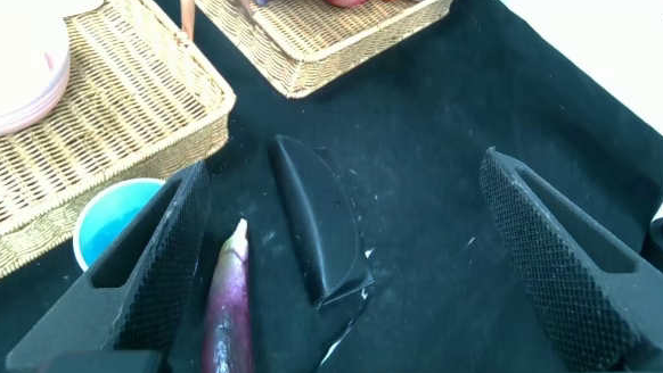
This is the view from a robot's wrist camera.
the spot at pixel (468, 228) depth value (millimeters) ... 452
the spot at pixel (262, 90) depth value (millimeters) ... 450
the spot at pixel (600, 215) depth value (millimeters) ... 534
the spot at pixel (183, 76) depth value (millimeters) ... 394
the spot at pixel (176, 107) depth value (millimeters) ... 392
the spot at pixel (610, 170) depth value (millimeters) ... 586
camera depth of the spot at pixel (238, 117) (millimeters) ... 422
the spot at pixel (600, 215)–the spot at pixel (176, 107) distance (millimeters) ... 582
